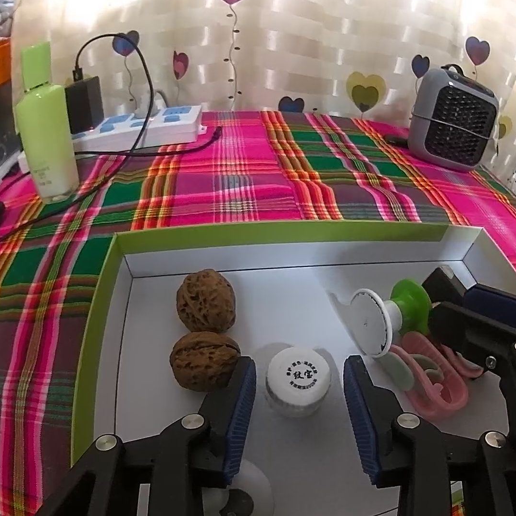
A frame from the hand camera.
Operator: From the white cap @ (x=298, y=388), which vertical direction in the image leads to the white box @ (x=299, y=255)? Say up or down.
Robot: Up.
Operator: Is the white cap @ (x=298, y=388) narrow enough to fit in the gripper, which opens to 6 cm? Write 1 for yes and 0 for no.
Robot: 1
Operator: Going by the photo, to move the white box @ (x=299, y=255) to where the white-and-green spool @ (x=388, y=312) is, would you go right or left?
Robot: Right.
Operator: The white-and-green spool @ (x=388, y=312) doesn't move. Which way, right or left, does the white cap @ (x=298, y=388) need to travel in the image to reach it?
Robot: Right.
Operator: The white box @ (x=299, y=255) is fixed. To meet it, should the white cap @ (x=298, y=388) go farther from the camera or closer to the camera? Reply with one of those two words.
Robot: Farther.
